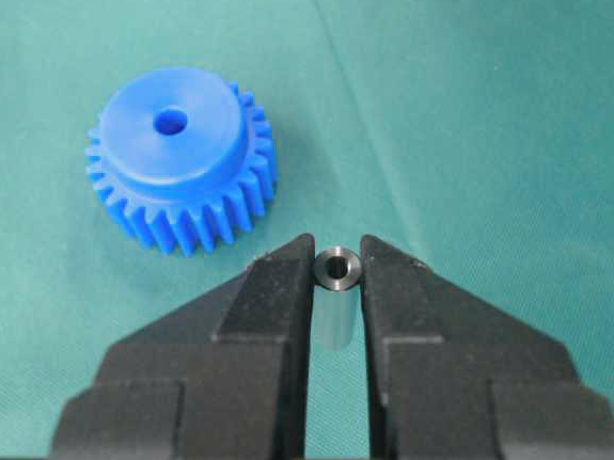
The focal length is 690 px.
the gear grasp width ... 7.8 cm
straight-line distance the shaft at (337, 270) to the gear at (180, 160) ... 14.5 cm
